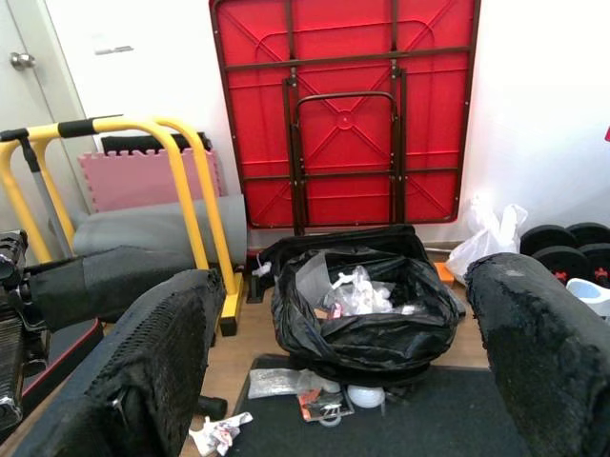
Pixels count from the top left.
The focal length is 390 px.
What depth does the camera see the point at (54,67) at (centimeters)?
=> Around 135.4 cm
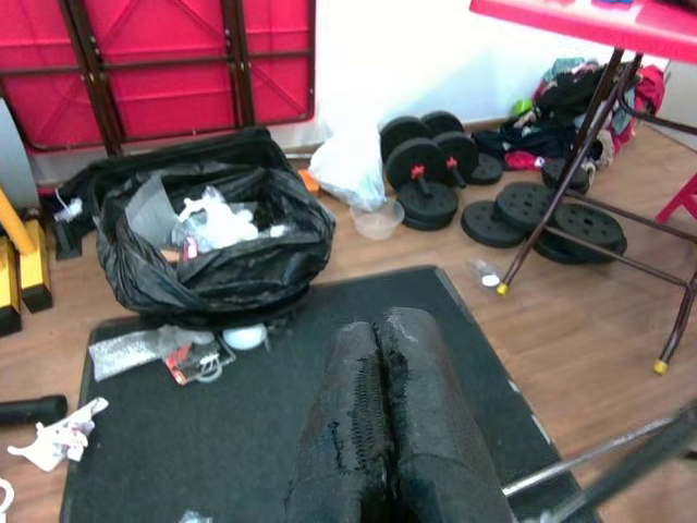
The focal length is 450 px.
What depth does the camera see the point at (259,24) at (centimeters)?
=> Around 115.6 cm
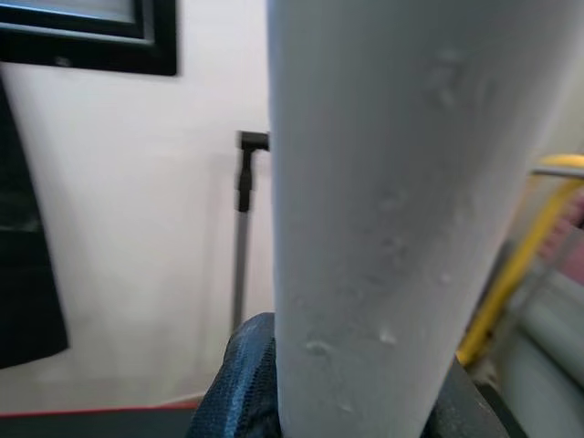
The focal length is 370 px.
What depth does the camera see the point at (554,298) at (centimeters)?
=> Around 88.8 cm
